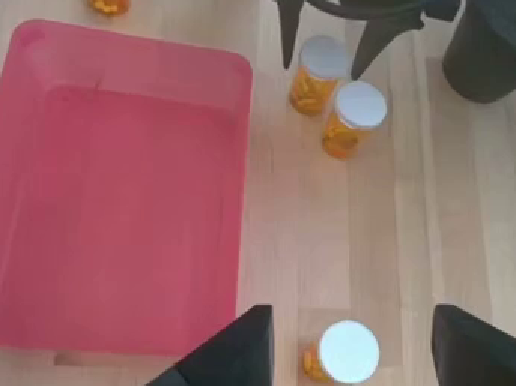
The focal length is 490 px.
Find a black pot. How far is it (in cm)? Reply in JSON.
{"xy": [489, 63], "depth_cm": 47.5}
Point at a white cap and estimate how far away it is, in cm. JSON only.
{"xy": [349, 343], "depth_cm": 35.5}
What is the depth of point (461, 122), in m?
0.523
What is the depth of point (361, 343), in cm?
35.7
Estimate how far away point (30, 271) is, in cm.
38.3
